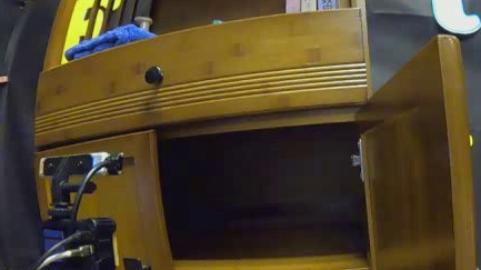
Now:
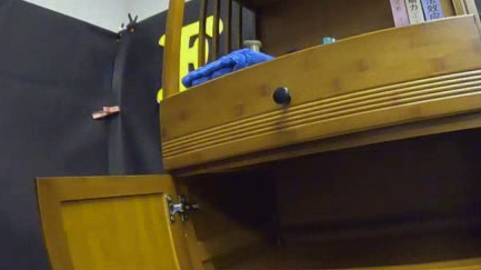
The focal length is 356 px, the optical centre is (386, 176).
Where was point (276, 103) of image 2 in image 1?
[147, 83]
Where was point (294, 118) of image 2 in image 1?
[164, 99]
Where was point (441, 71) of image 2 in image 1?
[316, 62]
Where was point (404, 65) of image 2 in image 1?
[281, 52]
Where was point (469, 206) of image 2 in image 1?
[344, 202]
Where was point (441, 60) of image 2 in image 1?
[318, 51]
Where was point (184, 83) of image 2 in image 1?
[67, 56]
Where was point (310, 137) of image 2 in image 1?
[176, 120]
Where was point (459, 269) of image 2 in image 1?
[321, 265]
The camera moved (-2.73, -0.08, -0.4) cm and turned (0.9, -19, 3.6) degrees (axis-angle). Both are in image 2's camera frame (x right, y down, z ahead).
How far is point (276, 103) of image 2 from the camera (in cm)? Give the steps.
In image 1: (147, 83)
Lens distortion: too large to triangulate
Depth ≈ 49.0 cm
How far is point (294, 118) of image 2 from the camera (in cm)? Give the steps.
In image 1: (164, 99)
Lens distortion: too large to triangulate
Depth ≈ 48.3 cm
